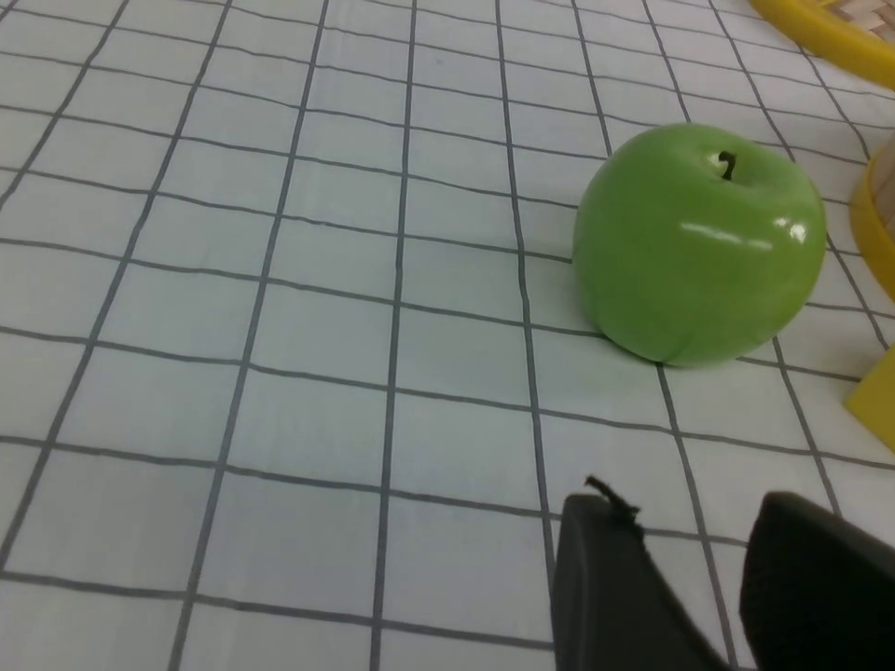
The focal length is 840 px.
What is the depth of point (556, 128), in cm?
40.7
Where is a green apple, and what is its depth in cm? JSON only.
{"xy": [701, 231], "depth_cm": 25.9}
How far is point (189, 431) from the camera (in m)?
0.249
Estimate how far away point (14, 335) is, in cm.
26.4
